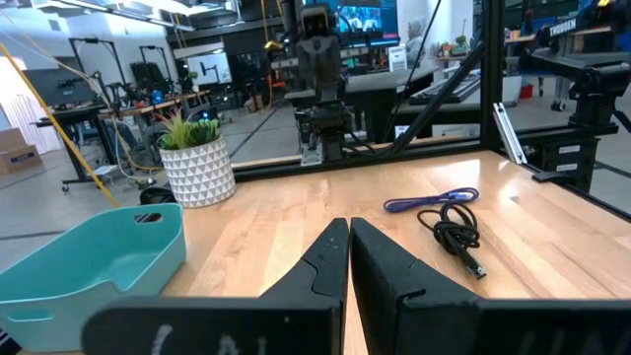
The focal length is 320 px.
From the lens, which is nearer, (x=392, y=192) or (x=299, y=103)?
(x=392, y=192)

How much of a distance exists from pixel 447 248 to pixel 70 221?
146.47 inches

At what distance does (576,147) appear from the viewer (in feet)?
2.359

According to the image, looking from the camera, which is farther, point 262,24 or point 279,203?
point 262,24

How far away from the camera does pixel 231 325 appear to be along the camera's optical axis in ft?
0.116

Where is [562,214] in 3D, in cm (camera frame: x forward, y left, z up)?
(43.5, -33.6, -4.7)

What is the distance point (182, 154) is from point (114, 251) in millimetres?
215

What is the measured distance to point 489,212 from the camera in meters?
0.469

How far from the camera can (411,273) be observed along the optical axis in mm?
66

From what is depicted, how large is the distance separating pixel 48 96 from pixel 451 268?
15.780 ft

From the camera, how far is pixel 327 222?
0.513 meters

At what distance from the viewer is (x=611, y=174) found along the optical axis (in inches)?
94.70

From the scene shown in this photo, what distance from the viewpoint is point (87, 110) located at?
3870 millimetres

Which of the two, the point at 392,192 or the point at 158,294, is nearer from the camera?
the point at 158,294

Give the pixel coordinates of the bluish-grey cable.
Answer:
(432, 201)

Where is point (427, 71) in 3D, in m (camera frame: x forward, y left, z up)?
(1.291, -0.443, 0.443)

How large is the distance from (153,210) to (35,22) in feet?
19.269

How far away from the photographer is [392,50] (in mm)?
1531
